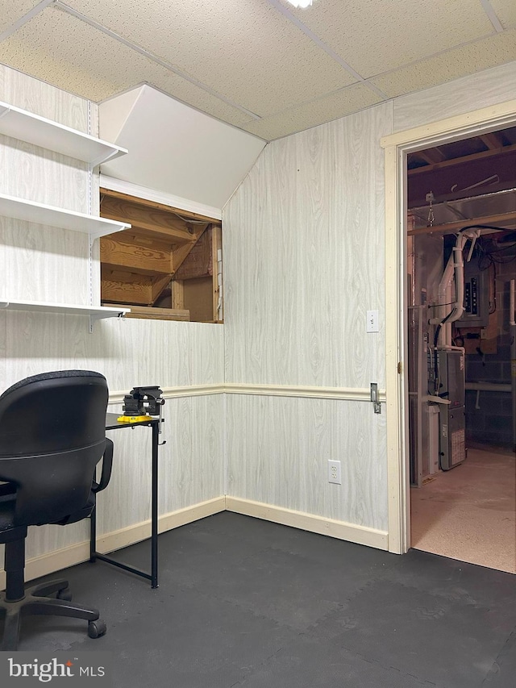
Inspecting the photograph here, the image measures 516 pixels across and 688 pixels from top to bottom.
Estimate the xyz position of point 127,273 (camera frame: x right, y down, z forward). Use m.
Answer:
(-0.88, -0.48, 3.51)

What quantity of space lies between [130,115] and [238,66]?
2.13ft

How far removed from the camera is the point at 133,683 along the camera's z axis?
1750 mm

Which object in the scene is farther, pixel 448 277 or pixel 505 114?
pixel 448 277

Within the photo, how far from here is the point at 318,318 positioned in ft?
10.6

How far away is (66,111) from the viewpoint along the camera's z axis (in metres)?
2.76

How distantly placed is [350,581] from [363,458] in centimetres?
72

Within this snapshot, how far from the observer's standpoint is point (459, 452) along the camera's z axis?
525cm

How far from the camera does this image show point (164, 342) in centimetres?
327

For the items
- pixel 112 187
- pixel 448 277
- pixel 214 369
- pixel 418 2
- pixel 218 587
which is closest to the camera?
pixel 418 2

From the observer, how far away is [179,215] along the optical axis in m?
3.51

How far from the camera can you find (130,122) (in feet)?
9.16

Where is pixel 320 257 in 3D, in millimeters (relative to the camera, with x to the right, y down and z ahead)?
(384, -531, 3211)

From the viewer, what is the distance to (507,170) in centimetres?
414

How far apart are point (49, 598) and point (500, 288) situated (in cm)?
621

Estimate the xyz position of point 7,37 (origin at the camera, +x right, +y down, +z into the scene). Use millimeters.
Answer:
(-1077, -1318, 2246)

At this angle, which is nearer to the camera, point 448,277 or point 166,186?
point 166,186

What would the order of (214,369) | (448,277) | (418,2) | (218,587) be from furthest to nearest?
(448,277), (214,369), (218,587), (418,2)

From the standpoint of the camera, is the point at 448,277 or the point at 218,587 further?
the point at 448,277

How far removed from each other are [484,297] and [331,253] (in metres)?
4.04

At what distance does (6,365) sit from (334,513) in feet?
6.55

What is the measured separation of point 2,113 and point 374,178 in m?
1.91

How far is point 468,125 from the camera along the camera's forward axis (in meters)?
2.64
